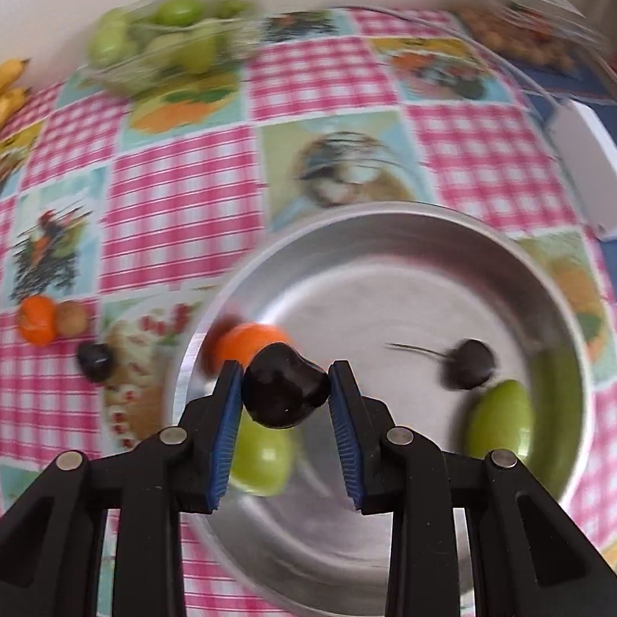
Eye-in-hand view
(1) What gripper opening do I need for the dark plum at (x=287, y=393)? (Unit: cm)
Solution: 2.7 cm
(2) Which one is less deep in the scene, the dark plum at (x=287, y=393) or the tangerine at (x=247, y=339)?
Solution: the dark plum
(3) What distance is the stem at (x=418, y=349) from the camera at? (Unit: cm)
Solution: 18.9 cm
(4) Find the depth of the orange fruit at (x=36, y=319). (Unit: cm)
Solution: 19.6 cm
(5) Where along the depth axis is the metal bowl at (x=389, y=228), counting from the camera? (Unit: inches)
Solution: 7.5 in
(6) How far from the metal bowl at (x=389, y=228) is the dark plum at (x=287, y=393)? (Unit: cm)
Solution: 12.1 cm
